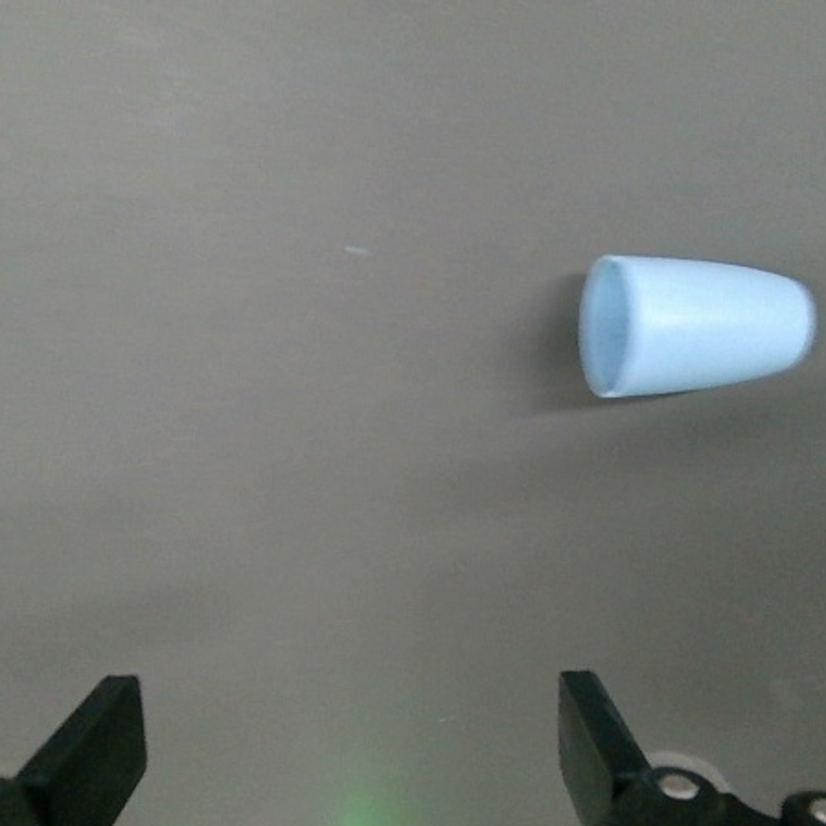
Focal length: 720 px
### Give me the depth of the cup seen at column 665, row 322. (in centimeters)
35.6

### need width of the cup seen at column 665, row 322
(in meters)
0.066

